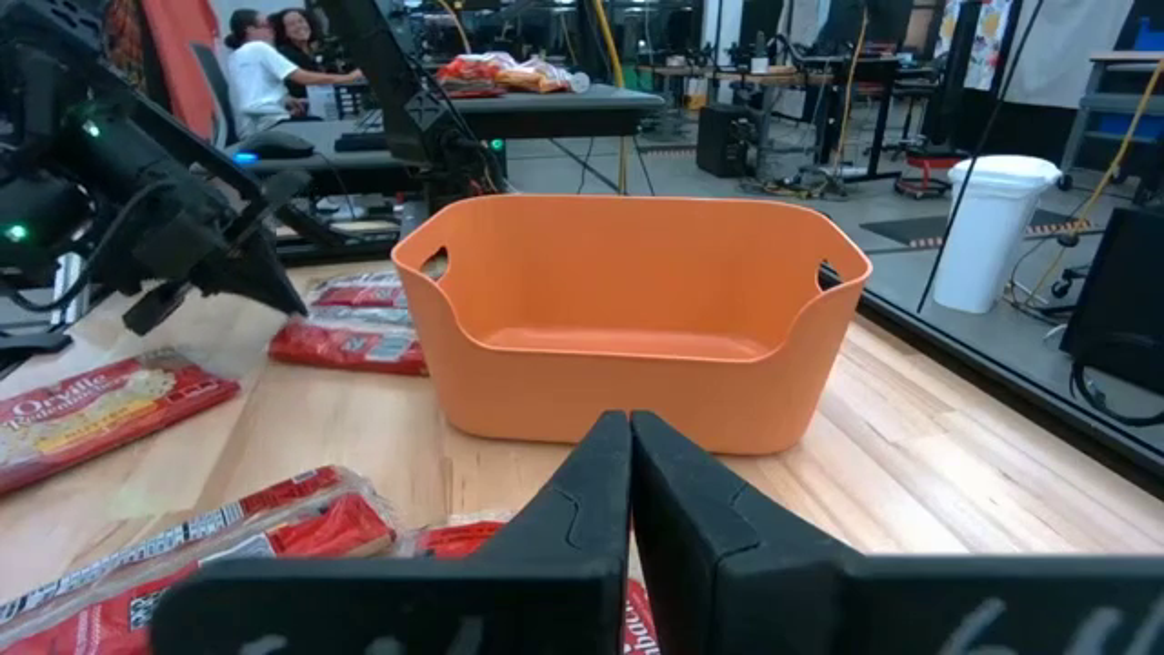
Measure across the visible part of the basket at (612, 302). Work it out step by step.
Physical span ≈ 24.6 cm
Edges: (410, 307), (844, 333)
Span in the image = √((844 − 410)² + (333 − 307)²) = 435 px
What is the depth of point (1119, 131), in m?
3.369
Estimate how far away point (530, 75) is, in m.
1.030
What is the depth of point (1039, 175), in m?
2.163
